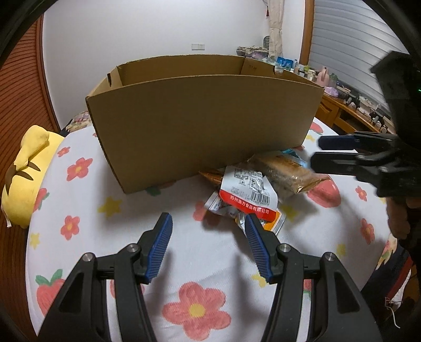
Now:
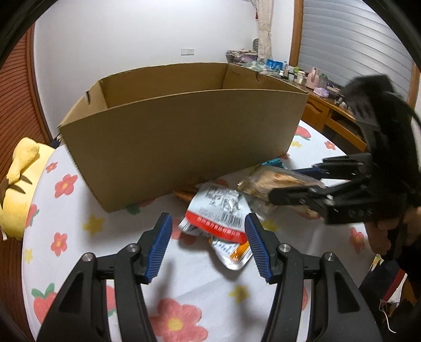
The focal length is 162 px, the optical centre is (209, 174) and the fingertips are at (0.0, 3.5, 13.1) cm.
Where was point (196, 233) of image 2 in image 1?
[222, 213]
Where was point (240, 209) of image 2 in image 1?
[265, 189]
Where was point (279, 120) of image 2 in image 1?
[297, 111]
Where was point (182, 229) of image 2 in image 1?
[208, 208]
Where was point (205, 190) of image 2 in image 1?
[231, 171]
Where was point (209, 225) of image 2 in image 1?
[241, 203]
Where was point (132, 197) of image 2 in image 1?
[153, 178]
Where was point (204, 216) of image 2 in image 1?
[236, 194]
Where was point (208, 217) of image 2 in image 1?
[239, 195]
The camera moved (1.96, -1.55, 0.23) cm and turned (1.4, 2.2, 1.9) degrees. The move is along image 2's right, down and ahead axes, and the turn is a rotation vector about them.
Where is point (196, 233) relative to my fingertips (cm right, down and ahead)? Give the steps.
Match in image 1: (222, 213)
Lens distortion: small
Corrected for the turn = (222, 213) rotated by (-1.4, -2.2, -1.9) degrees = (217, 217)
Parallax in x = 217 - 196 = 21 px
Pixels from centre = 217 - 209 = 8 px
Depth = (focal length * move right - pixels from centre * move ahead) / parallax = (162 * 1.96 - 8 * 0.23) / 21 = (317.52 - 1.84) / 21 = 315.68 / 21 = 15.0 cm
Right of the camera ~ -1.3 cm
Down from the camera ~ 5.7 cm
Offset = (right, down, depth) - fingertips = (-1.3, 5.7, 15.0) - (0.0, 3.5, 13.1) = (-1.3, 2.2, 1.9) cm
Between the fingers? no
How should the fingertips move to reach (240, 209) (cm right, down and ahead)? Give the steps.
Match in image 1: (265, 189)
Lens distortion: too large to triangulate
Estimated depth ~ 16.1 cm
Right of the camera = (x - centre x) * depth / focal length = (240 - 209) * 16.1 / 162 = 3.1 cm
Down from the camera = (y - centre y) * depth / focal length = (209 - 174) * 16.1 / 162 = 3.5 cm
Offset = (right, down, depth) - fingertips = (3.1, 3.5, 16.1) - (0.0, 3.5, 13.1) = (3.1, 0.0, 3.0) cm
Between the fingers? no
